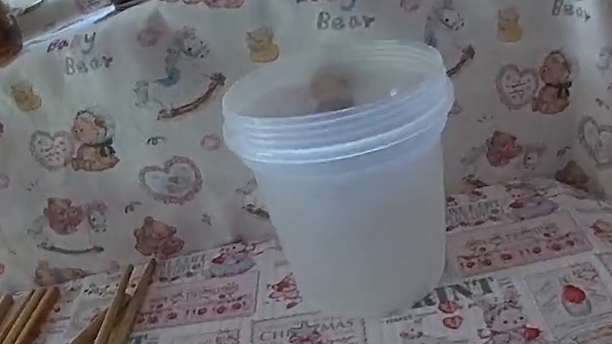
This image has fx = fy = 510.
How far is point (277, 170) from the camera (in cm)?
18.2
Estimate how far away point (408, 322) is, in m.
0.219
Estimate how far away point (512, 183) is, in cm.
28.4
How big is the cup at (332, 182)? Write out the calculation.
Real size ≈ 13.7 cm
Edge pixels: (325, 315), (341, 31)
Size in the image = √((341 − 325)² + (315 − 31)²) = 284 px
